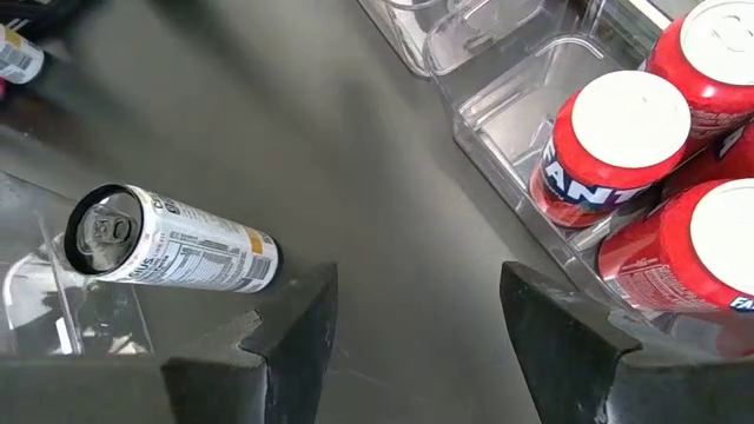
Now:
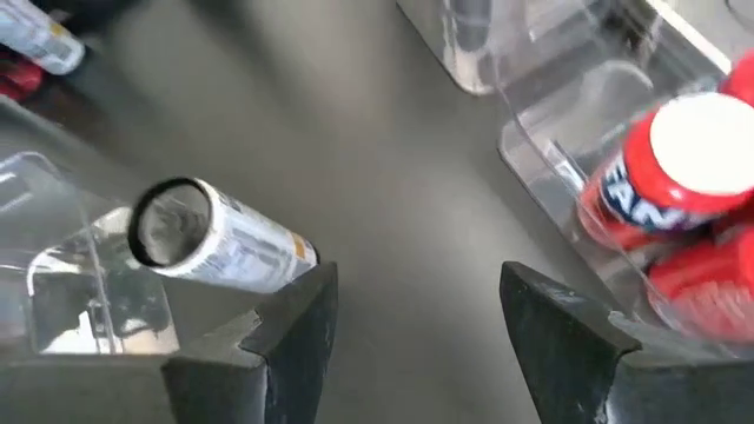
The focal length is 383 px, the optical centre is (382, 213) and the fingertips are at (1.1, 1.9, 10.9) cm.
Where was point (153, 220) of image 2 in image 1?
[90, 229]
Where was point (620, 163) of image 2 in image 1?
[551, 144]
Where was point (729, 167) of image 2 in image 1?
[648, 139]
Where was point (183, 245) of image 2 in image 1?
[120, 251]
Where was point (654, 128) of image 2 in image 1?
[575, 111]
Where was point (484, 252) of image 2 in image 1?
[450, 240]
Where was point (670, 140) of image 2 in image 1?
[592, 119]
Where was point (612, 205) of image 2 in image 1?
[552, 186]
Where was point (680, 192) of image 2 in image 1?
[605, 170]
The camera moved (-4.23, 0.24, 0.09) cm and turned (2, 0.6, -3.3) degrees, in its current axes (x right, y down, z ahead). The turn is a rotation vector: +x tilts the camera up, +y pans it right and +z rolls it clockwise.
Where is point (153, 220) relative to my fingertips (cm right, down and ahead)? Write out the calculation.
Match in image 1: (90, 229)
Lens distortion: small
With the camera's turn undone = (90, 229) rotated by (-2, -0.6, 3.3) degrees = (82, 225)
Shift in x = 82 - 153 = -71 px
Pixels from centre = 82 - 382 = -300 px
Depth = (focal length × move right - pixels from centre × move ahead) / shift = (383 × (-4.23) - (-300) × 0.09) / (-71) = (-1620.09 - (-27)) / (-71) = -1593.09 / (-71) = 22.4 cm
Right of the camera = (x - centre x) × depth / focal length = (153 - 382) × 22.4 / 383 = -13.4 cm
Down from the camera = (y - centre y) × depth / focal length = (220 - 213) × 22.4 / 383 = 0.4 cm
From the fingertips = (right, down, depth) - fingertips = (-13.4, 0.4, 22.4) - (1.1, 1.9, 10.9) = (-14.5, -1.5, 11.5) cm
Between the fingers? no
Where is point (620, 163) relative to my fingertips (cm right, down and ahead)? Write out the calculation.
Match in image 1: (551, 144)
Lens distortion: small
With the camera's turn undone = (551, 144) rotated by (-2, -0.6, 3.3) degrees = (549, 168)
Shift in x = 549 - 620 = -71 px
Pixels from centre = 549 - 382 = 167 px
Depth = (focal length × move right - pixels from centre × move ahead) / shift = (383 × (-4.23) - 167 × 0.09) / (-71) = (-1620.09 - 15.03) / (-71) = -1635.12 / (-71) = 23.0 cm
Right of the camera ≈ 14.4 cm
Down from the camera ≈ -3.1 cm
From the fingertips = (right, down, depth) - fingertips = (14.4, -3.1, 23.0) - (1.1, 1.9, 10.9) = (13.3, -5.0, 12.1) cm
Between the fingers? no
